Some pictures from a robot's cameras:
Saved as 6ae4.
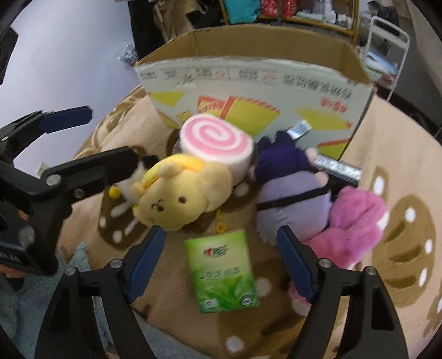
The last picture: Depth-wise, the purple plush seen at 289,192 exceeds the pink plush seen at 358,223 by 4.2 cm.
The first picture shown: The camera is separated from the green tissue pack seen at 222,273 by 13.6 cm.
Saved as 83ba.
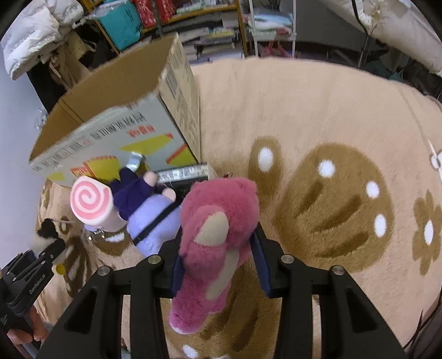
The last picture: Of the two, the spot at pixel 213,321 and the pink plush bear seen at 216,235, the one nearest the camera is the pink plush bear seen at 216,235.
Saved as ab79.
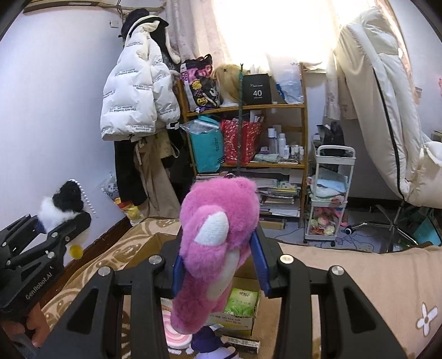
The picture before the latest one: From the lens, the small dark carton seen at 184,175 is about 15.6 cm away.
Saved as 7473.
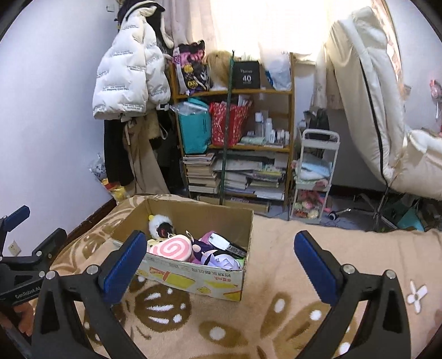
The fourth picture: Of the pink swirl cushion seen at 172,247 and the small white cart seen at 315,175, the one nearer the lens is the pink swirl cushion.
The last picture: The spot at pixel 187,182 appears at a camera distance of 119.7 cm.
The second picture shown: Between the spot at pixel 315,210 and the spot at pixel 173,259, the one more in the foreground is the spot at pixel 173,259.
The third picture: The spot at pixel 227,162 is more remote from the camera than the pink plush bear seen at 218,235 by 94.5 cm.
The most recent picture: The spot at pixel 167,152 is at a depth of 119.9 cm.
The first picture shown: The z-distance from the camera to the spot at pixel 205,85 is 15.1 cm.
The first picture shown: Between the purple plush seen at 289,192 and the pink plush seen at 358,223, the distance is 6.4 cm.
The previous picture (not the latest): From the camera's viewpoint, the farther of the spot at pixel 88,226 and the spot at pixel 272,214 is the spot at pixel 272,214.
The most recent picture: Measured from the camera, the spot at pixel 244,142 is 101.4 cm away.
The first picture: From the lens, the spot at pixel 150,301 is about 16.3 cm away.
